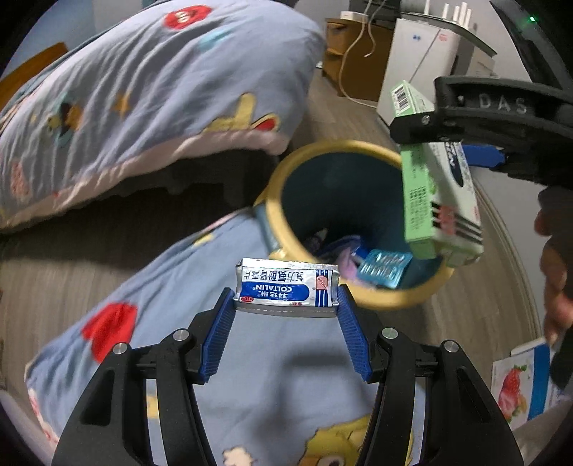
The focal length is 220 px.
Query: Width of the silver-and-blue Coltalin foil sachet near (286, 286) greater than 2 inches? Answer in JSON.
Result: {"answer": false}
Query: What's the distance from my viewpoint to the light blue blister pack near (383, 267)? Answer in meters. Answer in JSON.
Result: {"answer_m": 0.348}
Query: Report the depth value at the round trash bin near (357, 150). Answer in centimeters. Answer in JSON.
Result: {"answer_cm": 32.1}
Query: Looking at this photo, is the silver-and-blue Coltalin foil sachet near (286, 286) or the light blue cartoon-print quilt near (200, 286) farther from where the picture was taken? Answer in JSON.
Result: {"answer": "light blue cartoon-print quilt"}
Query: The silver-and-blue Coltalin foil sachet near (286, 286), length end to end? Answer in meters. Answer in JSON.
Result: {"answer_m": 0.054}
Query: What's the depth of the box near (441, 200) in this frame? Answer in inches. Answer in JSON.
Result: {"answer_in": 4.0}
